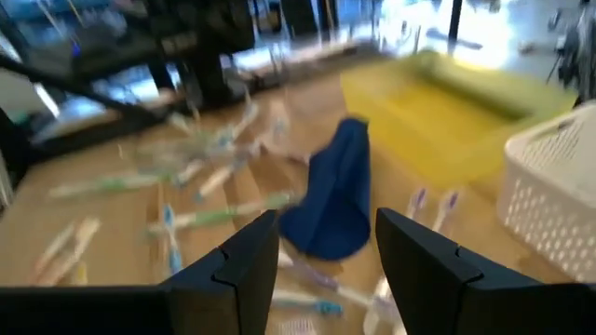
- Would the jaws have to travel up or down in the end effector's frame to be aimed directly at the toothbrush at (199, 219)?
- down
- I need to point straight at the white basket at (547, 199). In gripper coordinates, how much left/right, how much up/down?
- 17.9 centimeters to the right, 5.0 centimeters down
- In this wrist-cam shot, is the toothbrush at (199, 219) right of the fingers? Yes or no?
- no
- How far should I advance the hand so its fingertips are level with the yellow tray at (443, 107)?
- 39.3 centimeters
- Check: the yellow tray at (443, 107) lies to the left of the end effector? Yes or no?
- no
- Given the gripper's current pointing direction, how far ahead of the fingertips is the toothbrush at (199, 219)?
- 22.7 centimeters
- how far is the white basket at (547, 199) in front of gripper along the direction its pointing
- 11.5 centimeters
